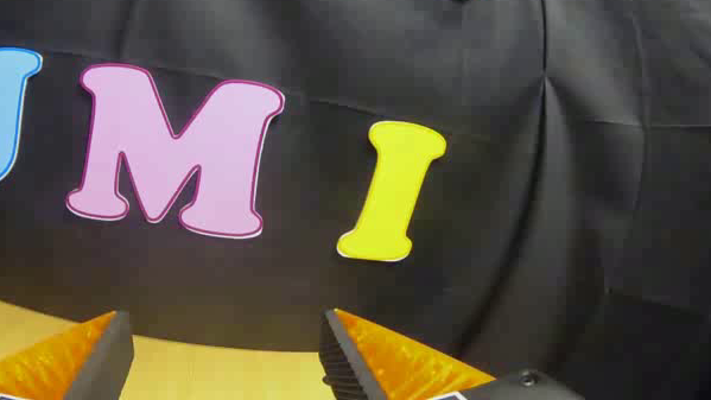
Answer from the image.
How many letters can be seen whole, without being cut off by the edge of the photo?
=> Two letters
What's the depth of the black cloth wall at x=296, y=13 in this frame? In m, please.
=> 0.658 m
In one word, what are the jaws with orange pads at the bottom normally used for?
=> Gripping
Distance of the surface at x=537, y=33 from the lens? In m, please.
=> 0.932 m
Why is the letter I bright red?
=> It isn't red; it's yellow.
